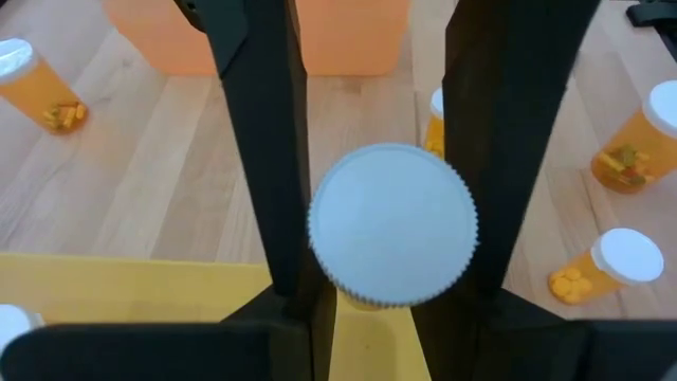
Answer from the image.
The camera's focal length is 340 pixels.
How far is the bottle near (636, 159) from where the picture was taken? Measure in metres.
0.22
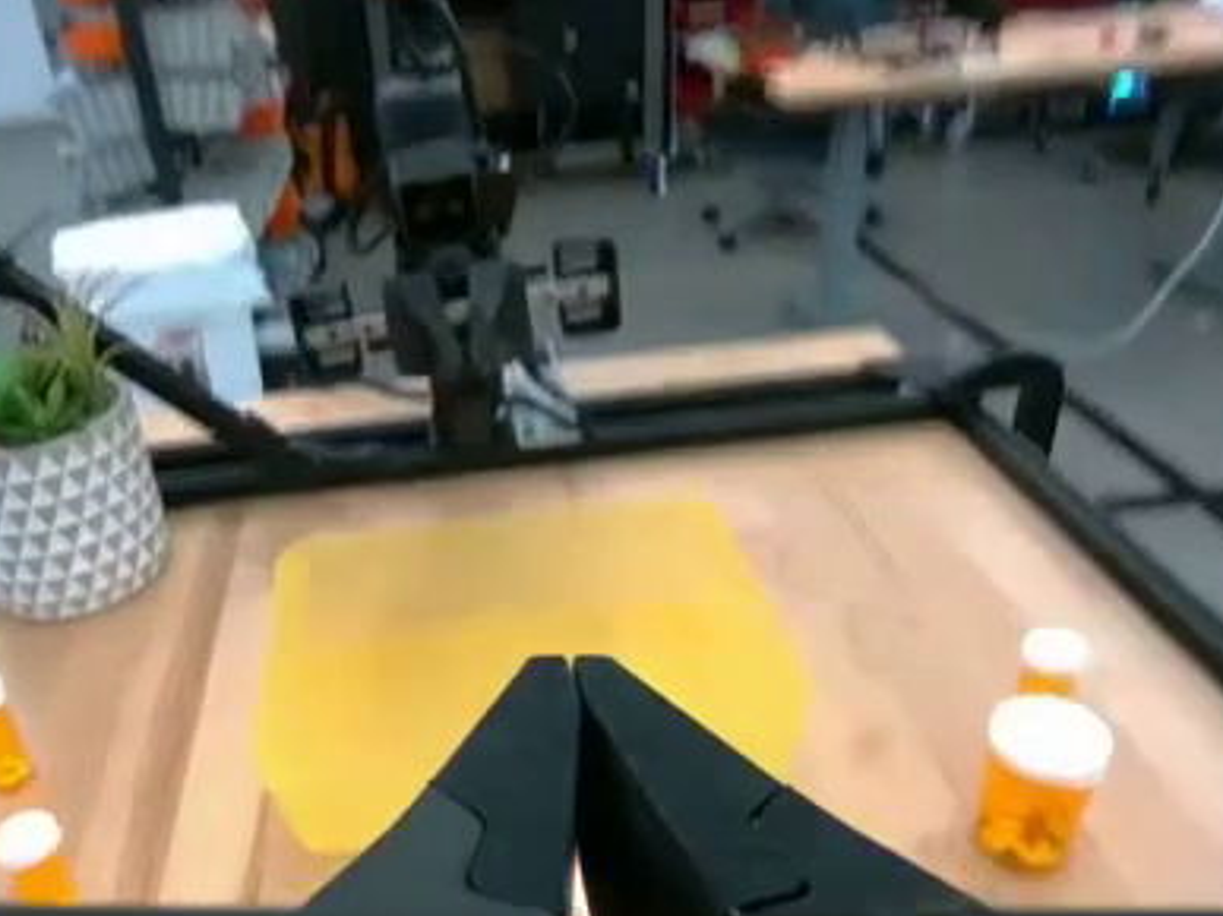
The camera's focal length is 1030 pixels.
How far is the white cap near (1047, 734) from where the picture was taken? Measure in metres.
0.41
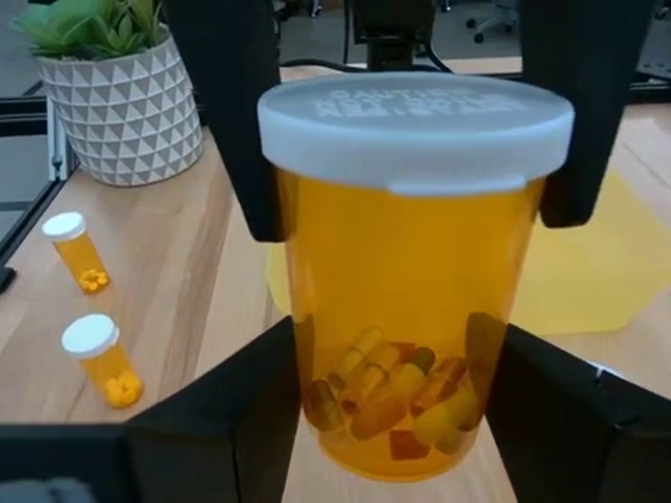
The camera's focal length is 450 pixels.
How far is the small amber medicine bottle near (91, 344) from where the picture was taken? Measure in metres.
0.24
